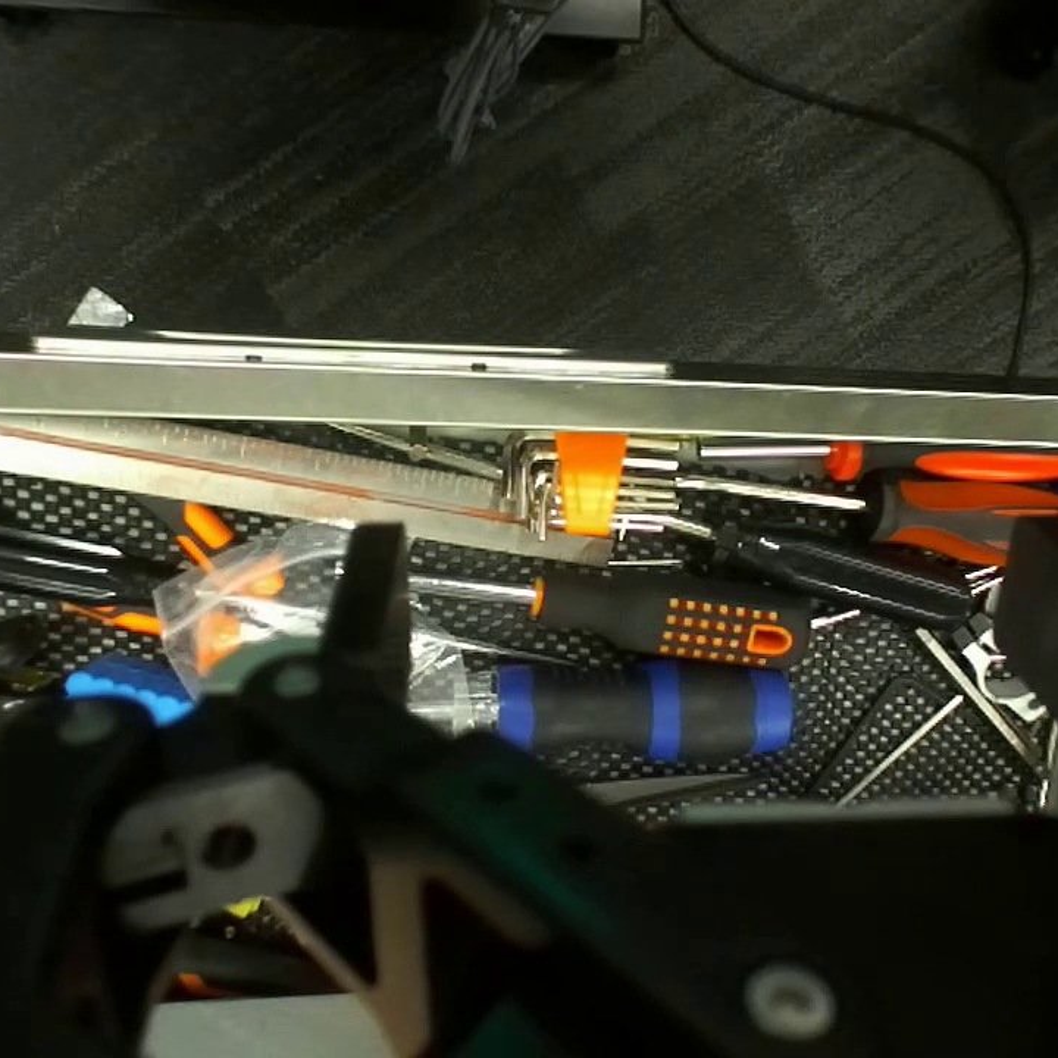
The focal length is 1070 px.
Query: If a robot told to pick up whichever of the steel ruler seen at [268, 476] or the orange-dotted black screwdriver seen at [686, 613] is on the right grabbed the wrong one, which did it grab? Format: JSON
Result: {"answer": "the steel ruler"}
Query: If this image were rotated 180 degrees, on which side of the steel ruler seen at [268, 476] would the orange-dotted black screwdriver seen at [686, 613] be, left or right? Format: JSON
Result: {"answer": "left"}
